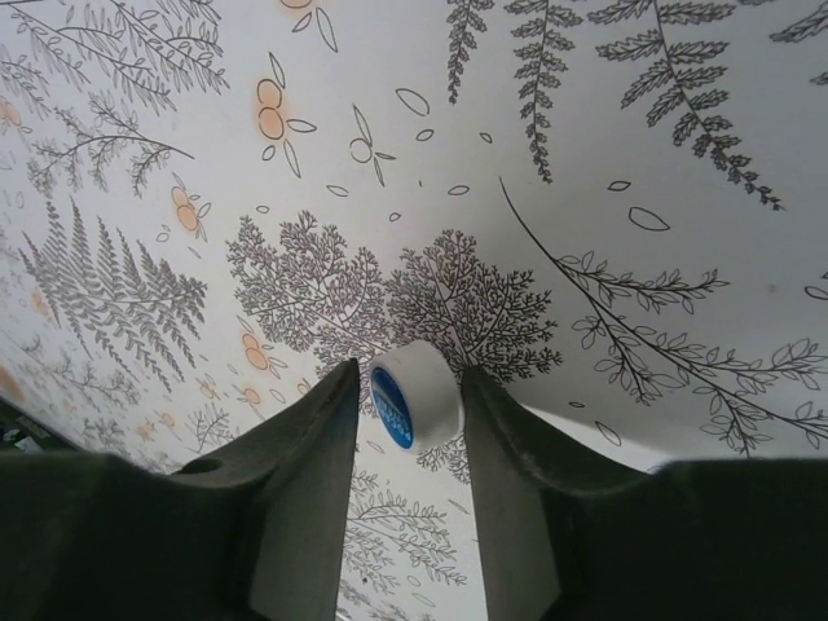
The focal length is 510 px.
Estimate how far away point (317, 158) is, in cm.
14.3
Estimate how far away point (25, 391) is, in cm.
39.4
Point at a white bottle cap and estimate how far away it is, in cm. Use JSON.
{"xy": [417, 393], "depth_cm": 13.8}
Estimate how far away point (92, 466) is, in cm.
3.5
